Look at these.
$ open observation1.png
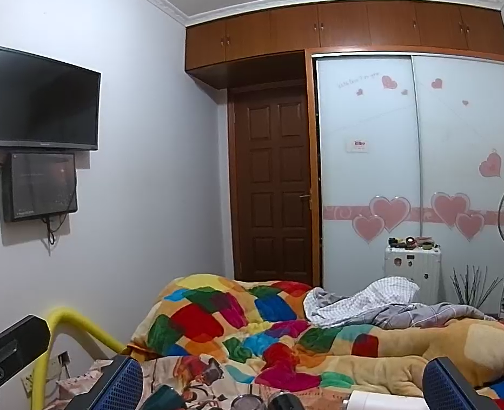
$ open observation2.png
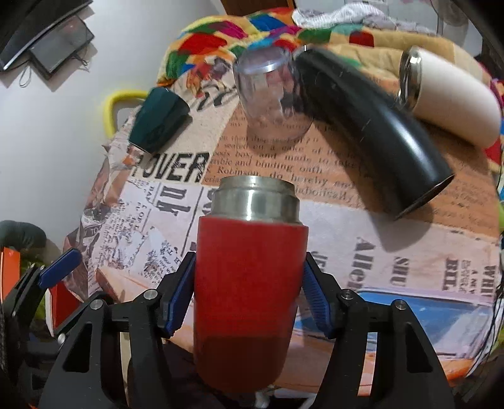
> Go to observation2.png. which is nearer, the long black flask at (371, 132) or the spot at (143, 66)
the long black flask at (371, 132)
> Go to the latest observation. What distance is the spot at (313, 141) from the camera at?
0.18 m
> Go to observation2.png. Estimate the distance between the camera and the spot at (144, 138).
0.23 m
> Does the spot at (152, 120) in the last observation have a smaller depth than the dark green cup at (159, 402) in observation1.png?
yep
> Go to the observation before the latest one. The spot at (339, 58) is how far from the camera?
2.27 m
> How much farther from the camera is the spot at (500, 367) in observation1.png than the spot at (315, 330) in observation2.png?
0.46 m
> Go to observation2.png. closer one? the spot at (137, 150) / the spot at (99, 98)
the spot at (137, 150)
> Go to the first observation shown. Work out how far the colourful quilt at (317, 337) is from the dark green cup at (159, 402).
0.61 m
